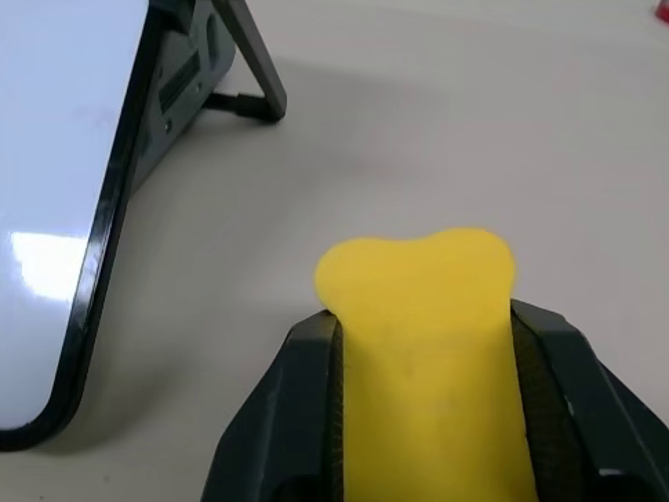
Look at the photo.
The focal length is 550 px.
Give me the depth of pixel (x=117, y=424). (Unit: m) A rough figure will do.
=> 0.14 metres
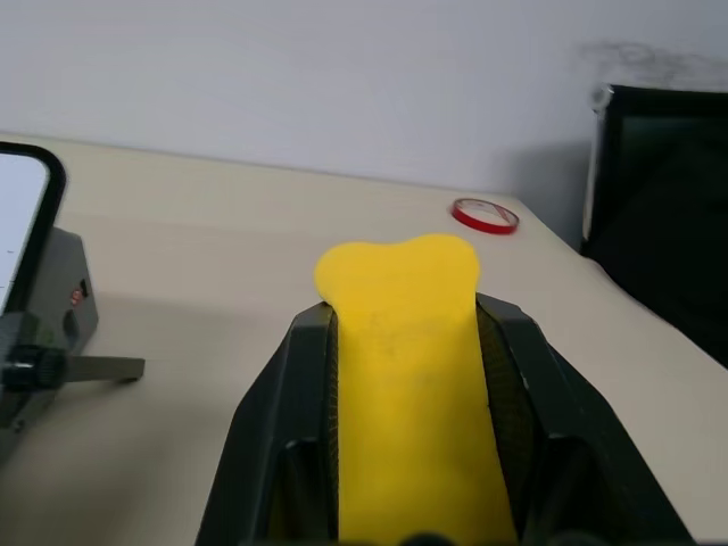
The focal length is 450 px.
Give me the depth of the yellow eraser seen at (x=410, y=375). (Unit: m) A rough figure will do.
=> 0.09 metres
